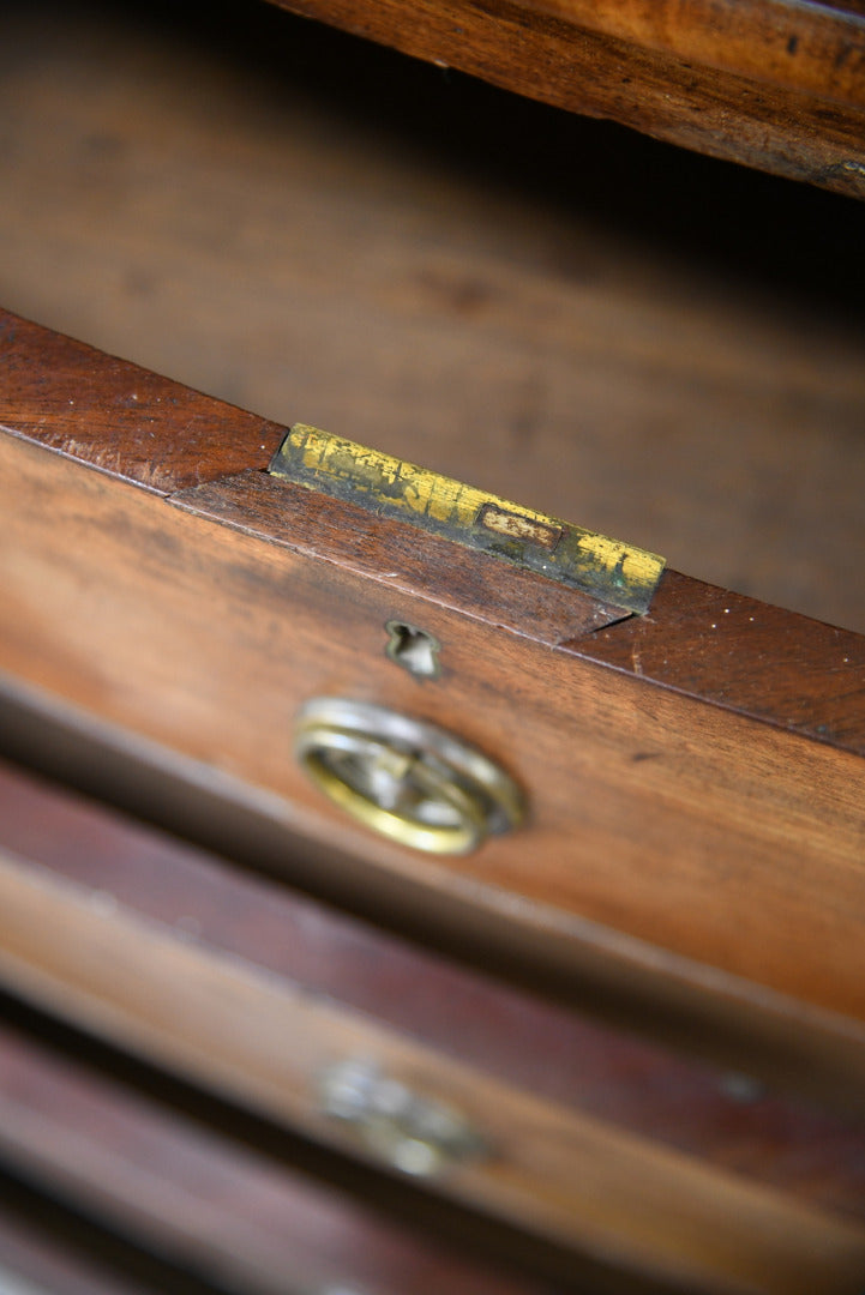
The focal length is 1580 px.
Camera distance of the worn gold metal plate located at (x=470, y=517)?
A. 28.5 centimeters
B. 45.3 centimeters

A. 28.5 centimeters

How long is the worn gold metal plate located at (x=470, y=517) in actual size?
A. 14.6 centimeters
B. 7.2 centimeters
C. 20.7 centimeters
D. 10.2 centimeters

B. 7.2 centimeters

